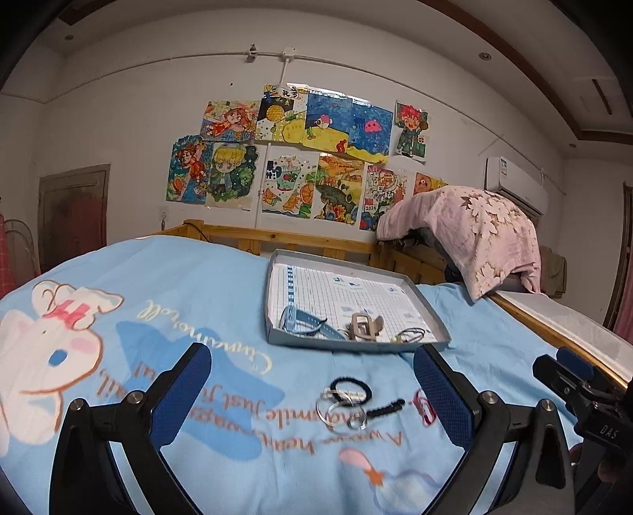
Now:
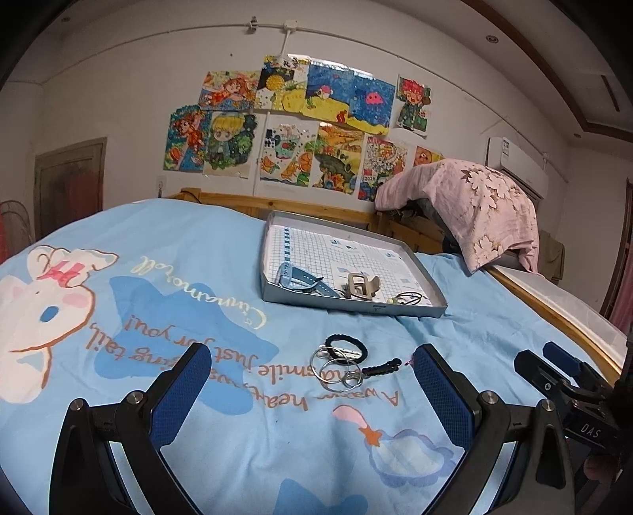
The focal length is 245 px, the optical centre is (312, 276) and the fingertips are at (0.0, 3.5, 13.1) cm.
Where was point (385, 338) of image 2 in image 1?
[388, 378]
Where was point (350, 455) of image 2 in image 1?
[355, 497]
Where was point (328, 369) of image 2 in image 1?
[333, 412]
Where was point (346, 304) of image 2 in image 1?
[350, 345]
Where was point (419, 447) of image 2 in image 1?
[421, 486]
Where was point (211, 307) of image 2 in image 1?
[218, 353]
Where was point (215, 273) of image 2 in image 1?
[220, 318]
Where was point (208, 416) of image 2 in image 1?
[219, 463]
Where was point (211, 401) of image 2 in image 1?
[221, 447]
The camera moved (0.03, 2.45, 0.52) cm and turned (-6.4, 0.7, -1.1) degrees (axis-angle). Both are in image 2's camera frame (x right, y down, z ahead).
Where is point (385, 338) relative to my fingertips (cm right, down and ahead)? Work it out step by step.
Match in image 1: (388, 378)
Lens distortion: too large to triangulate
Depth ~ 32.6 cm
Right of the camera ~ 10.2 cm
Down from the camera ~ 8.7 cm
Offset = (right, down, depth) - fingertips = (10.2, 8.7, 32.6) - (0.0, 3.5, 13.1) = (10.2, 5.2, 19.5) cm
Between the fingers? no
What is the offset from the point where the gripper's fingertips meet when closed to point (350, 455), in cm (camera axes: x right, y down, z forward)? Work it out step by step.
Match in image 1: (355, 497)
Lens distortion: too large to triangulate
Depth ~ 15.2 cm
Right of the camera ~ 2.9 cm
Down from the camera ~ 14.0 cm
Offset = (right, down, depth) - fingertips = (2.9, 14.0, 15.2) - (0.0, 3.5, 13.1) = (2.9, 10.5, 2.1) cm
Between the fingers? no
